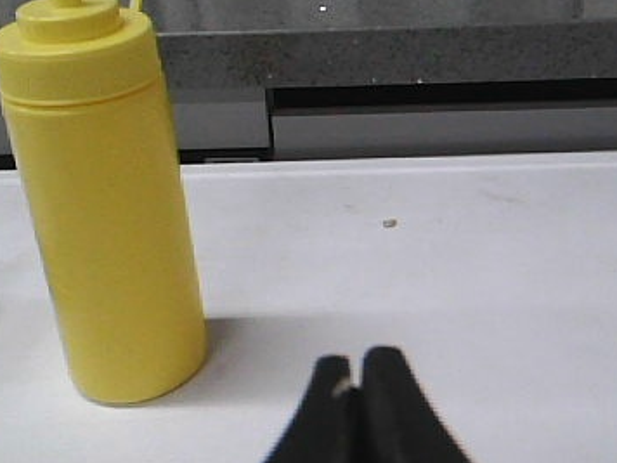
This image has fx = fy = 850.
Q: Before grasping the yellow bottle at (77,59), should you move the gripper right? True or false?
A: false
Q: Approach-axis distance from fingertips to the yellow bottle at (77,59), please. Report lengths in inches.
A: about 8 inches
